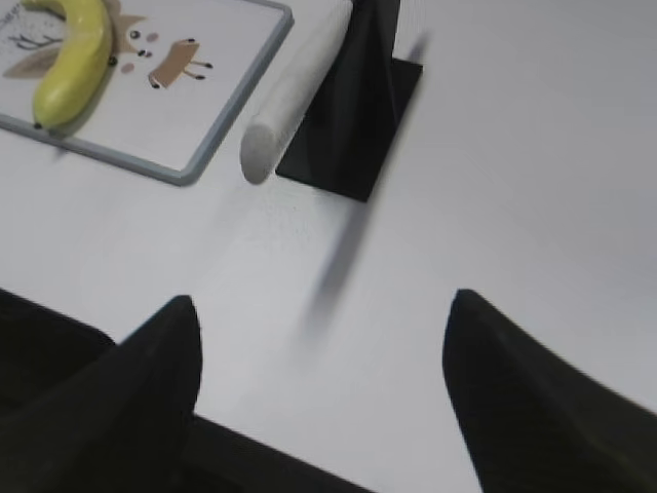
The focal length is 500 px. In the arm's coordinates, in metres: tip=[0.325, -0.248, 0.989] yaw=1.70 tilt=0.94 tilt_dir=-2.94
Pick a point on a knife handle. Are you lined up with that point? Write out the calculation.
Knife handle: pixel (293, 98)
Where the gripper would land, going straight down: (358, 440)
Offset right in the image ≈ -0.020 m
Offset up in the image ≈ 0.141 m
Image right, in the arm's axes = (cos(yaw), sin(yaw)) = (cos(1.70), sin(1.70)) = (-0.129, 0.992)
Image up, in the arm's axes = (-sin(yaw), cos(yaw)) = (-0.992, -0.129)
Move = offset right · image right + offset up · image up = -0.020 · (-0.129, 0.992) + 0.141 · (-0.992, -0.129) = (-0.137, -0.038) m
Target = tip + move = (0.325, -0.248) + (-0.137, -0.038) = (0.188, -0.286) m
Length of the move = √((-0.137)² + (-0.038)²) = 0.142 m
Lined up (within 0.02 m)? 0.142 ≥ 0.02, so no
